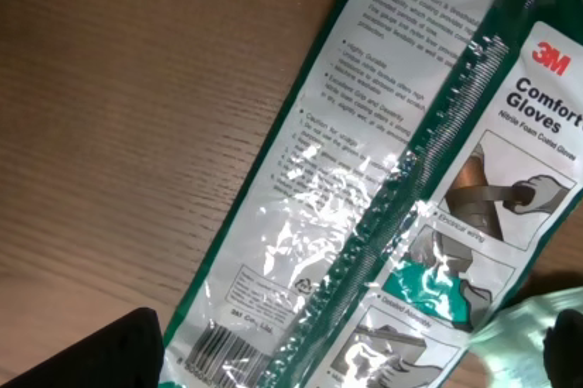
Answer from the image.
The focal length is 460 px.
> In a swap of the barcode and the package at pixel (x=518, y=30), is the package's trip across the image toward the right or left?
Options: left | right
left
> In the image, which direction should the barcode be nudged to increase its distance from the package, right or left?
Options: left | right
left
